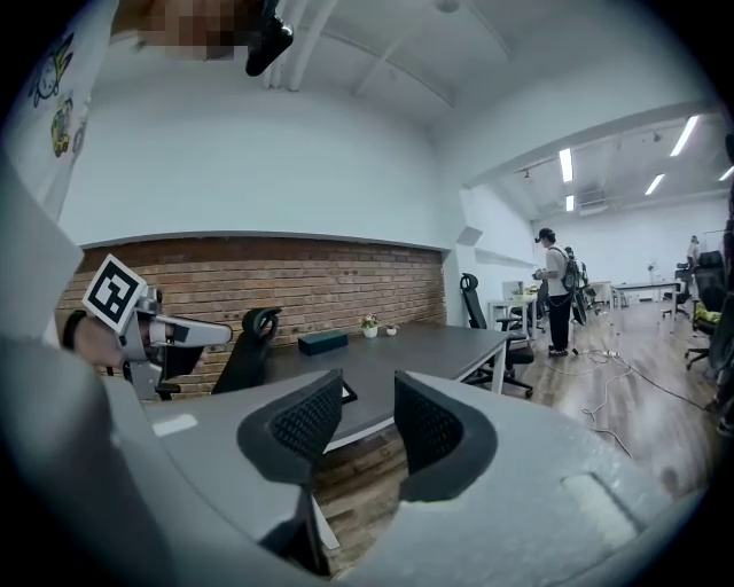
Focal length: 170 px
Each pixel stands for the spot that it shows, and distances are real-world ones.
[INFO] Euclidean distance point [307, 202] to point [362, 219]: 381 millimetres
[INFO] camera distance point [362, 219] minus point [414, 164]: -342 millimetres
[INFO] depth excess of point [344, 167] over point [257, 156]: 297 millimetres
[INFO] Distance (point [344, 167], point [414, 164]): 834 millimetres
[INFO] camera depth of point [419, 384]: 88 millimetres
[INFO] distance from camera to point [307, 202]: 953 millimetres
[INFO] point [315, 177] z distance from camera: 981 millimetres
